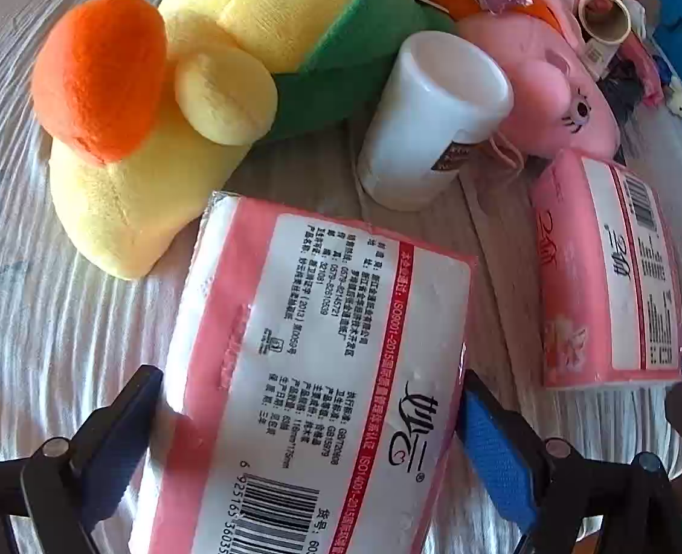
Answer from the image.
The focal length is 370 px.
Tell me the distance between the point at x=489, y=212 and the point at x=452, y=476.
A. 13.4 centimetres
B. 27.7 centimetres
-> A
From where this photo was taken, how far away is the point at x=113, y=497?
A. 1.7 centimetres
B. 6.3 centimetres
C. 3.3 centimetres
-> B
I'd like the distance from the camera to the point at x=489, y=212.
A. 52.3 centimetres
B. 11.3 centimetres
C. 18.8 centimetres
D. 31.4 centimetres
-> C
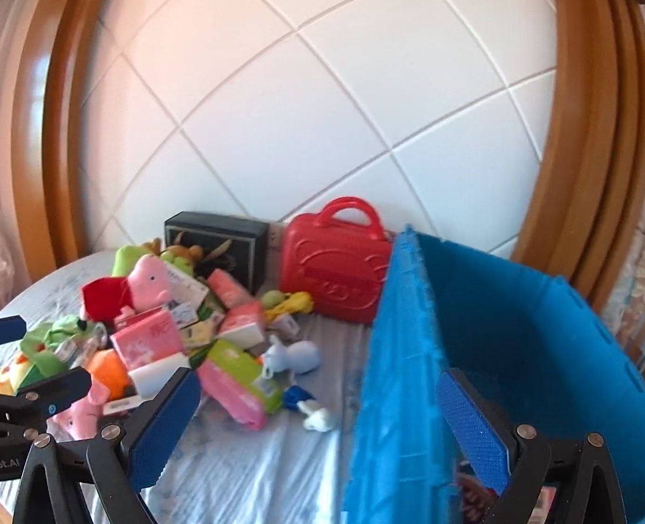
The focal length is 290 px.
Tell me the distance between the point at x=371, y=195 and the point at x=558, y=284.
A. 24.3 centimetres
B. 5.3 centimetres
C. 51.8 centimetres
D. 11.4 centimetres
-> C
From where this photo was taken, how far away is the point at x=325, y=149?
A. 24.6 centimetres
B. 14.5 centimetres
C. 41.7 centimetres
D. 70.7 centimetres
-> D
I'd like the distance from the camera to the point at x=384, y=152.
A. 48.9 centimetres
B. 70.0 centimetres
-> B
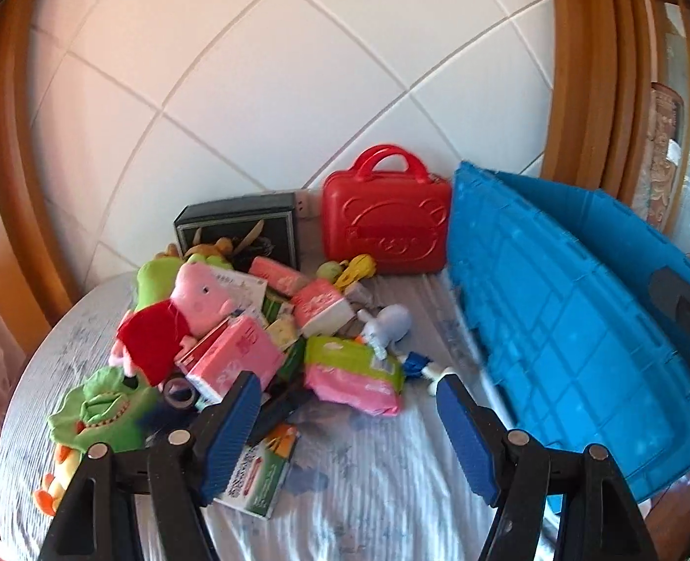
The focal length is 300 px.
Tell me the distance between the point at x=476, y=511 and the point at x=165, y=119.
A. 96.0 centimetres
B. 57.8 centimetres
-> A
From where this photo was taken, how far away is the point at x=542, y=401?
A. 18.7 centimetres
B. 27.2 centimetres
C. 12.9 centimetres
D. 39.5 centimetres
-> B
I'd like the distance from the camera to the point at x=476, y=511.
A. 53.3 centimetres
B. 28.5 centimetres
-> B
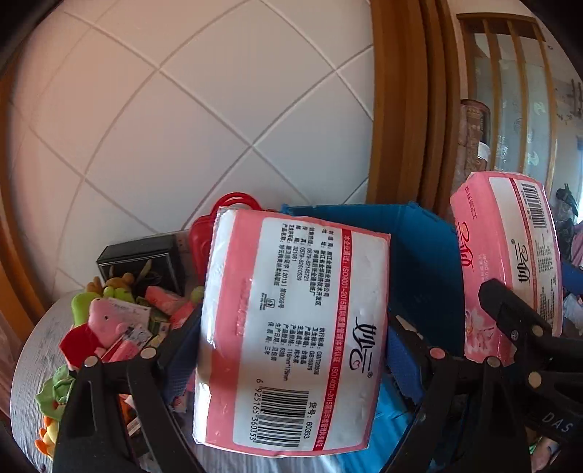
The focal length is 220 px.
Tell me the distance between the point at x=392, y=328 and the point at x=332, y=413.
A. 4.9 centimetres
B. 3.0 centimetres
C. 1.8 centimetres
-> A
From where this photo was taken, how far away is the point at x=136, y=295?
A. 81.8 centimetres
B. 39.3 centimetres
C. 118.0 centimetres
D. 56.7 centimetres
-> D
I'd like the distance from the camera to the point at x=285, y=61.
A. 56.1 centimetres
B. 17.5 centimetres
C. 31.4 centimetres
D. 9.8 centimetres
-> A
